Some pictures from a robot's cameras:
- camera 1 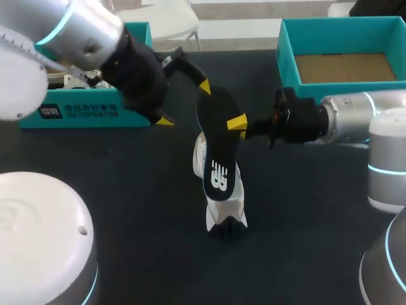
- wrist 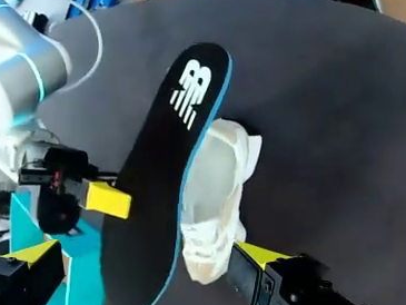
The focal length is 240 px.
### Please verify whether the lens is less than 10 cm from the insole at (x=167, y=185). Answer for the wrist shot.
Nope.

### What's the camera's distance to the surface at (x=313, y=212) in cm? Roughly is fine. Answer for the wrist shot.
I'd estimate 36 cm.

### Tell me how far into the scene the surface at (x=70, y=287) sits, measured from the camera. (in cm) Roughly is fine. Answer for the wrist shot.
I'd say 41 cm.

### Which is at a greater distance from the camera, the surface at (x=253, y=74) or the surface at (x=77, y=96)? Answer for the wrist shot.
The surface at (x=77, y=96) is deeper.

